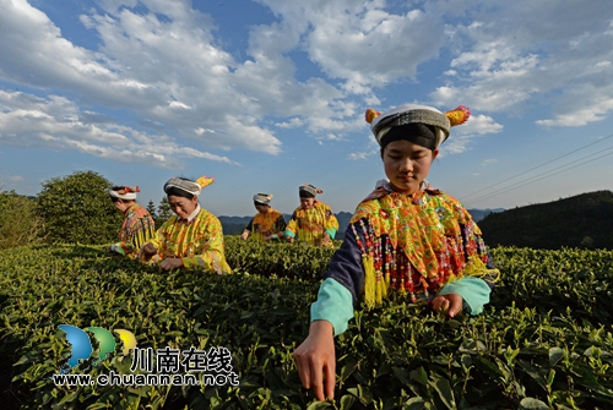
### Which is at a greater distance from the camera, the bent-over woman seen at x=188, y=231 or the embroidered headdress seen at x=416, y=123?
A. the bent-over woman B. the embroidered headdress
A. the bent-over woman

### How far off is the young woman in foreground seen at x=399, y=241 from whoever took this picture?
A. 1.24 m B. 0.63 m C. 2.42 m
A. 1.24 m

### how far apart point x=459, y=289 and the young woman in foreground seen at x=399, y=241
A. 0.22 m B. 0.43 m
A. 0.22 m

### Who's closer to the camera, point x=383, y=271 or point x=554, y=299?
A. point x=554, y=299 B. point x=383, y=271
B. point x=383, y=271

